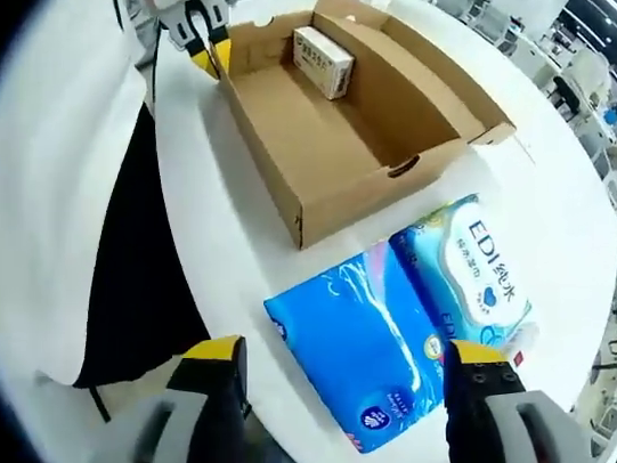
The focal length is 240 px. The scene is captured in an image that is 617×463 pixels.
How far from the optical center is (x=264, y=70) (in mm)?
303

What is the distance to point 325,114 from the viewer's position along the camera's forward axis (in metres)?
0.271

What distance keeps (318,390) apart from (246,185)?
0.643 feet

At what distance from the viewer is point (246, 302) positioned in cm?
20.0

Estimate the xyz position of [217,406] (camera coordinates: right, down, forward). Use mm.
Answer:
(-32, 56, 59)

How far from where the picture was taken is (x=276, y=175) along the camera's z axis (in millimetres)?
160

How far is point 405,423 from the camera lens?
0.117 metres

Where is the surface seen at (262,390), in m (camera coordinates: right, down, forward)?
(-0.043, 0.136, 0.173)

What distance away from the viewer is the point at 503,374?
0.178ft

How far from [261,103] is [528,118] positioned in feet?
2.000

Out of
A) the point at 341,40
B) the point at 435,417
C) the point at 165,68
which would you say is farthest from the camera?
the point at 165,68

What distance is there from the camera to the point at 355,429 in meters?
0.116

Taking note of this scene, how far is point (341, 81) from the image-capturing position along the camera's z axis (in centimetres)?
25.4

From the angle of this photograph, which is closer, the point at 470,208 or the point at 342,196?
the point at 342,196

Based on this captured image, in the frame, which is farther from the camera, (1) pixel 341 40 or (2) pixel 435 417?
(1) pixel 341 40

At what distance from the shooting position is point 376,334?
13.9 cm

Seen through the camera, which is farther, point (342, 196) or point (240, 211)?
point (240, 211)

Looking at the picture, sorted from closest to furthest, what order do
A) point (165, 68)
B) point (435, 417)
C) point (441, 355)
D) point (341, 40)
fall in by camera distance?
point (441, 355), point (435, 417), point (341, 40), point (165, 68)

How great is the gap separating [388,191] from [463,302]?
106 mm

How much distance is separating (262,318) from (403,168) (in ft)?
0.536

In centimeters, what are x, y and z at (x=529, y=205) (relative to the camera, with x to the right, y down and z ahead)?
(33.6, -4.2, 25.4)

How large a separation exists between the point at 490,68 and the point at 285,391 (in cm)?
84.9

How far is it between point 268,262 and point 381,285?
0.341ft
